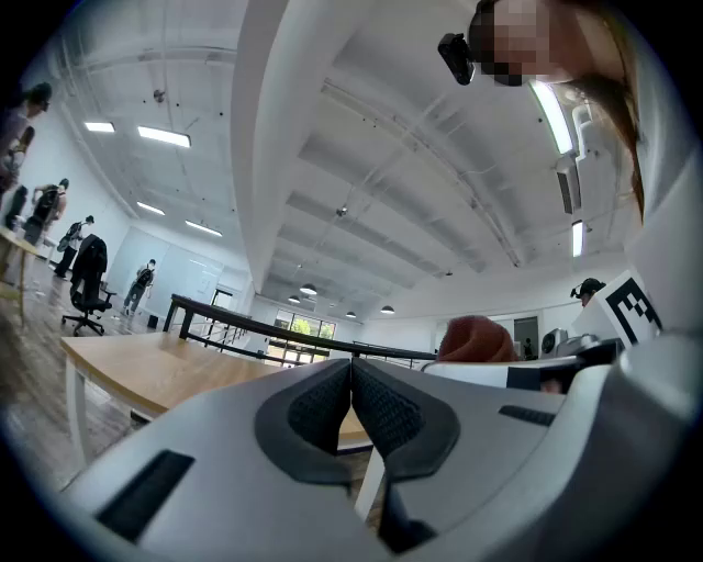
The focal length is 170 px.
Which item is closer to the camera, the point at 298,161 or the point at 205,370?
the point at 205,370

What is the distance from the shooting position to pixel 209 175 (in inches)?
112.93

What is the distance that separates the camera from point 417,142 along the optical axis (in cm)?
178.2

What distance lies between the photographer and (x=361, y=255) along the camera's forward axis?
5197mm

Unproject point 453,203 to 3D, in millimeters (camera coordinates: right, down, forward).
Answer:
(1965, -1432, 2731)

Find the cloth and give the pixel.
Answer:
[477, 340]

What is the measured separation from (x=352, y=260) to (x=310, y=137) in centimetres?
376.7

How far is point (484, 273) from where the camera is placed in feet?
14.97

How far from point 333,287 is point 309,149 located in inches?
222.55

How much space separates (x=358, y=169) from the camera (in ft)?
8.60

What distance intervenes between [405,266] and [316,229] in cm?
300.2

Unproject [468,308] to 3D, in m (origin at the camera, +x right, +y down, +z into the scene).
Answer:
(3.859, 1.009, 4.725)

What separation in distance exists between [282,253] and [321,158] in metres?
4.17

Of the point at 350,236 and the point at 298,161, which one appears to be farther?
the point at 350,236

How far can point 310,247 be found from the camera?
16.618ft

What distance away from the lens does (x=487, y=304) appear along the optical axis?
4327mm

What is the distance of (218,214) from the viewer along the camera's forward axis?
4.27 m

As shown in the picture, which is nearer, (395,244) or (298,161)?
(298,161)
